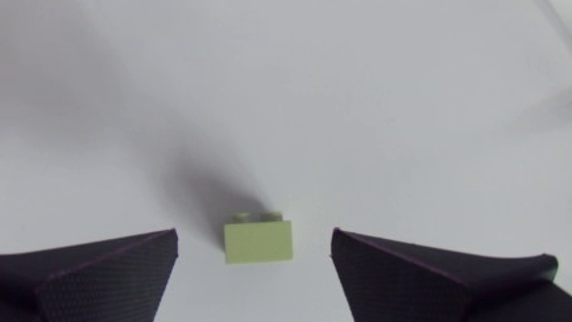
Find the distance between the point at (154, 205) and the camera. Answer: 156 millimetres
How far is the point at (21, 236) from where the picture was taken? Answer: 136 millimetres
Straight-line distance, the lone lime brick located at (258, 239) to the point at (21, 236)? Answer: 161 millimetres
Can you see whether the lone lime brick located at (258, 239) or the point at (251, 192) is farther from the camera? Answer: the point at (251, 192)
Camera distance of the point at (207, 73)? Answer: 174 millimetres
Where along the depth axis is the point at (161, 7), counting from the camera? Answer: 177 millimetres
